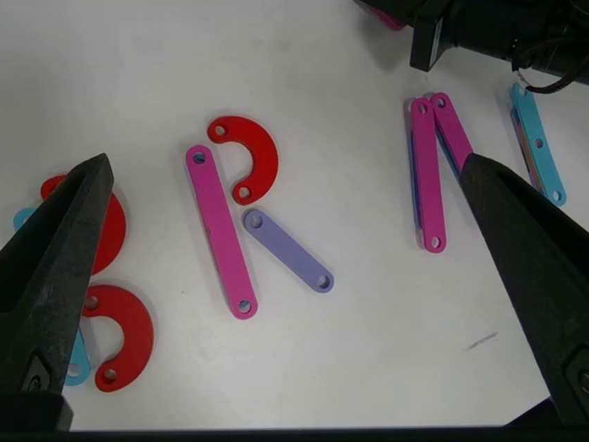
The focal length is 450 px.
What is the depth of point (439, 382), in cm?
37.0
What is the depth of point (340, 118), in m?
0.372
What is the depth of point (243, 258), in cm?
34.1
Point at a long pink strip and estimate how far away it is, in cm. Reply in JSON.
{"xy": [425, 163], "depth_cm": 37.5}
